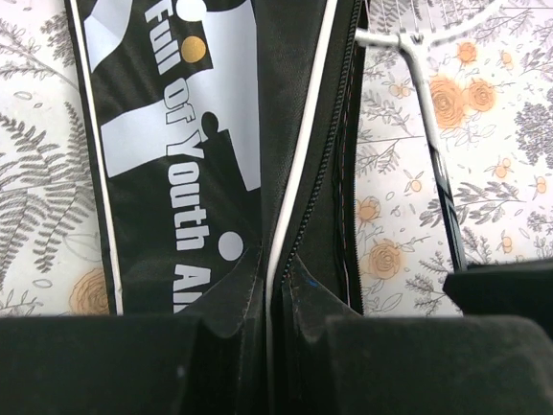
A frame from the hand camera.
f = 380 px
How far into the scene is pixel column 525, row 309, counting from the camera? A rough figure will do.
0.16 meters
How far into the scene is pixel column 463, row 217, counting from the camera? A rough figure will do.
0.30 meters
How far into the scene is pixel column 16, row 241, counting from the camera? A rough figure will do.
0.21 meters
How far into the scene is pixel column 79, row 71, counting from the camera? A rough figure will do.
0.22 meters
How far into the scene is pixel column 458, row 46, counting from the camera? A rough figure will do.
0.32 meters
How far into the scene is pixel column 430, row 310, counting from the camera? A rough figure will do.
0.28 meters
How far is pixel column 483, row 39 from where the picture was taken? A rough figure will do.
0.33 meters
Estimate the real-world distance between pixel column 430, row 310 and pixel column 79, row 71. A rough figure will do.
0.29 meters
